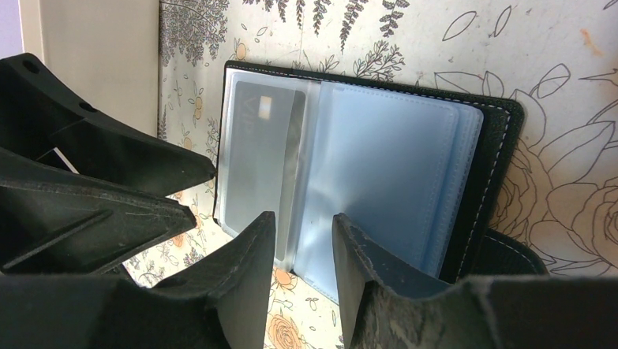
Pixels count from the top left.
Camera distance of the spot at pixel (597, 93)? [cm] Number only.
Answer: 9.2
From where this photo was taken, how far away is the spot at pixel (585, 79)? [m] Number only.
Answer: 0.094
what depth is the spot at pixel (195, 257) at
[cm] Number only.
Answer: 27.4
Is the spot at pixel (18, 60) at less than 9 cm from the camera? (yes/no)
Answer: no
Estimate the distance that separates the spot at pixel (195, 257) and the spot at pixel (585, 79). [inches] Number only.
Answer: 10.4
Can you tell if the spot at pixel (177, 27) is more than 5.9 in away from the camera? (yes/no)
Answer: yes
